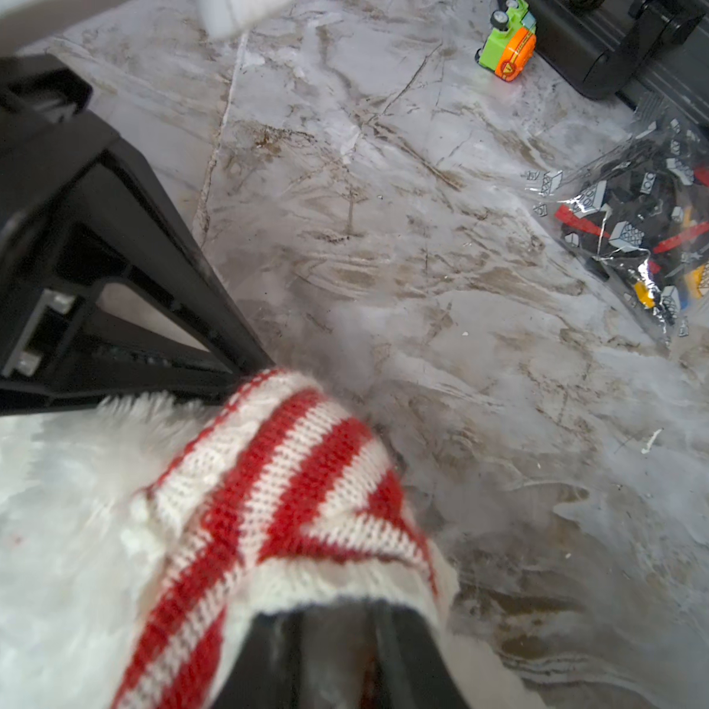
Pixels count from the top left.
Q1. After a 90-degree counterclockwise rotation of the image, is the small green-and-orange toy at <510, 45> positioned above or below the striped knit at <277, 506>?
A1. above

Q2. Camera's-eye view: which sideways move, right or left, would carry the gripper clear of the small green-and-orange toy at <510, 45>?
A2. left

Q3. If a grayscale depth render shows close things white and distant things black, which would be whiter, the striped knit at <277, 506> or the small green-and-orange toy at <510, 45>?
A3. the striped knit

